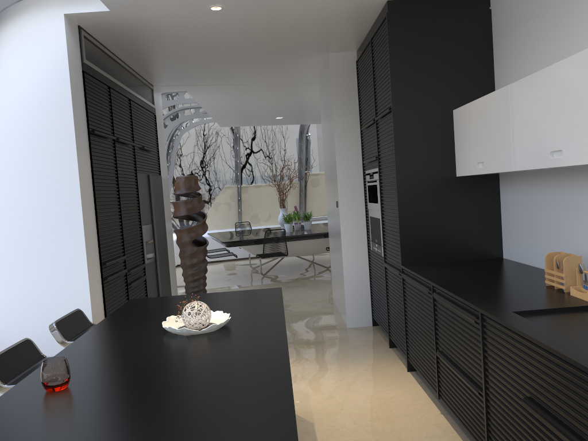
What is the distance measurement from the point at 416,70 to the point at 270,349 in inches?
107

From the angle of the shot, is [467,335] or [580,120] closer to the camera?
[580,120]

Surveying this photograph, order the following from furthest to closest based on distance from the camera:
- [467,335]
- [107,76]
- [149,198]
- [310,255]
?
[310,255], [149,198], [107,76], [467,335]

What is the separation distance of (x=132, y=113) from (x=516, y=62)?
12.0 feet

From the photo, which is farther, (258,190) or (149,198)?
(258,190)

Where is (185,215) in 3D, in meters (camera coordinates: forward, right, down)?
(7.10, -1.52, -0.07)

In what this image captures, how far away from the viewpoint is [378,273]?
4.98 metres

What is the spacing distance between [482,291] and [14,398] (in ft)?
7.62

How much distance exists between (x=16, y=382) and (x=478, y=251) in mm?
3249

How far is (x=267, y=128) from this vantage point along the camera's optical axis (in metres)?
11.7

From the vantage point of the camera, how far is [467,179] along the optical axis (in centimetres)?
399

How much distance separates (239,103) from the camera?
7.81m

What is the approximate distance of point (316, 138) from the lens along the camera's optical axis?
12.2 metres

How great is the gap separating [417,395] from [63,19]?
3.72 metres

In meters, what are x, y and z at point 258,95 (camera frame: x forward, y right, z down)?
(7.28, -0.51, -1.79)

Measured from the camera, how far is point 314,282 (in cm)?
827

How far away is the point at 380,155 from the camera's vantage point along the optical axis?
14.7 feet

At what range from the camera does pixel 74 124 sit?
377cm

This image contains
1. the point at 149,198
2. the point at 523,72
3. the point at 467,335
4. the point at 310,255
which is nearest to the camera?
the point at 467,335

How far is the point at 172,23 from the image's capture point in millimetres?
4083

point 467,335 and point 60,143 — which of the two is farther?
point 60,143

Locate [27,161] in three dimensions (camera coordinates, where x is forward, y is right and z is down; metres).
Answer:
(3.76, -1.97, -0.44)

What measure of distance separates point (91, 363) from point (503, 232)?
10.4 ft
